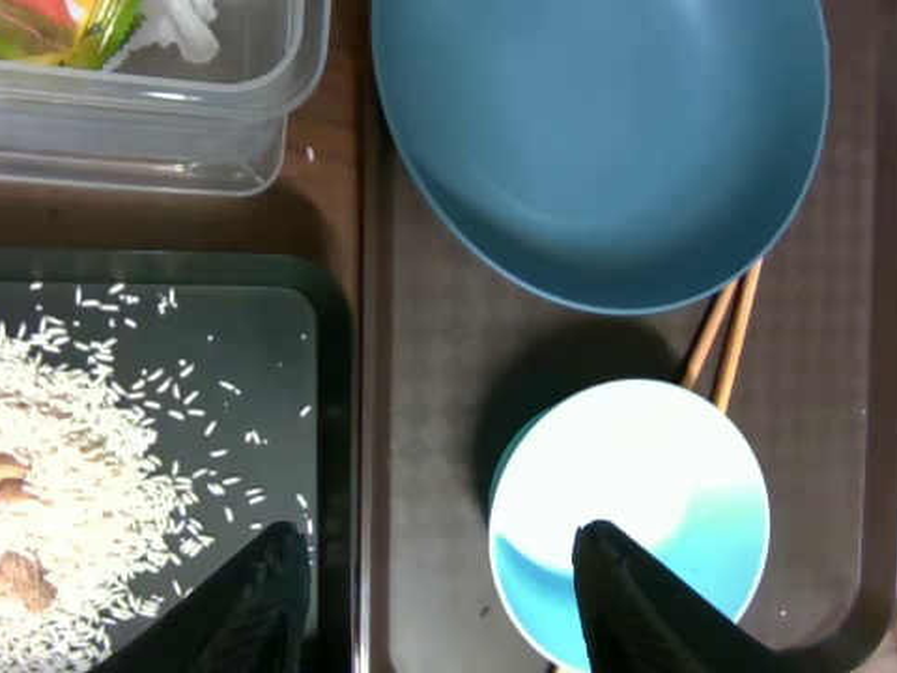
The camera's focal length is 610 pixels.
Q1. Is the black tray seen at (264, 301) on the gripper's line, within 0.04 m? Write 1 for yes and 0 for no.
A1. 0

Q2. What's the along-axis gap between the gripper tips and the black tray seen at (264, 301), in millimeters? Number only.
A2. 157

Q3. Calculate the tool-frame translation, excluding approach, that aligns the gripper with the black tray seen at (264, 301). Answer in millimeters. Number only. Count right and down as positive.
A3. [-70, 23]

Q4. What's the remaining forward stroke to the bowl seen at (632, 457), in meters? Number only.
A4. 0.160

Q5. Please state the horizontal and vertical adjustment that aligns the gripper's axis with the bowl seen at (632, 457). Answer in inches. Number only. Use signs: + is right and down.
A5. [3.6, 4.0]

